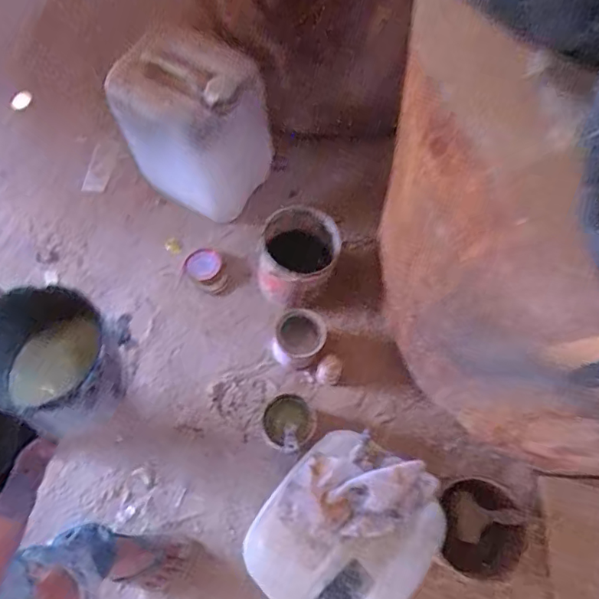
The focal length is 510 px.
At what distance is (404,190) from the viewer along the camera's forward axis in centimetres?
82.5

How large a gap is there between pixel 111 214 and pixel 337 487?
3.122ft

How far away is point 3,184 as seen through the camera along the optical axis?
1334 millimetres

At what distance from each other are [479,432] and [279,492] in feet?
1.714

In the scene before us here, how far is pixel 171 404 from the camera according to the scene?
1.167 m

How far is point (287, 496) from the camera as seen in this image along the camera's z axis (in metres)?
0.745

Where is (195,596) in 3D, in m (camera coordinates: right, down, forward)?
(-0.209, 0.598, 1.022)

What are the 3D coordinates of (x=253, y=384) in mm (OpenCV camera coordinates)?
(-107, 200, 1189)

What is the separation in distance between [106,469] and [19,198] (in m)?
0.742

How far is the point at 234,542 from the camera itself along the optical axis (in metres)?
1.067

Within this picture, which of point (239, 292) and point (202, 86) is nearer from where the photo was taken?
point (202, 86)

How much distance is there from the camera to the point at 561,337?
23.45 inches

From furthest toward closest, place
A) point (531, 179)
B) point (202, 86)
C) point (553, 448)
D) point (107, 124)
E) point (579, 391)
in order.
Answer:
point (107, 124) → point (202, 86) → point (553, 448) → point (579, 391) → point (531, 179)

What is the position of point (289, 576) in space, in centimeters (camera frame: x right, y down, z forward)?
(-1.3, 38.7, 71.0)

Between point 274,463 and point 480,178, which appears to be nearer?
point 480,178

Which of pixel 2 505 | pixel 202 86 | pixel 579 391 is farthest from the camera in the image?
pixel 202 86

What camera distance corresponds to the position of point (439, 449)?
111.8 cm

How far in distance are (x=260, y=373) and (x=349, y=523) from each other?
0.523 meters

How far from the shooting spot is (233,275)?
1.241 meters

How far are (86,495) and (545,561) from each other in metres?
0.961

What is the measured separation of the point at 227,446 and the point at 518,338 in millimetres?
706

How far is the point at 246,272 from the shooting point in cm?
124.0

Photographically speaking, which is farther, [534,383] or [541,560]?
[541,560]
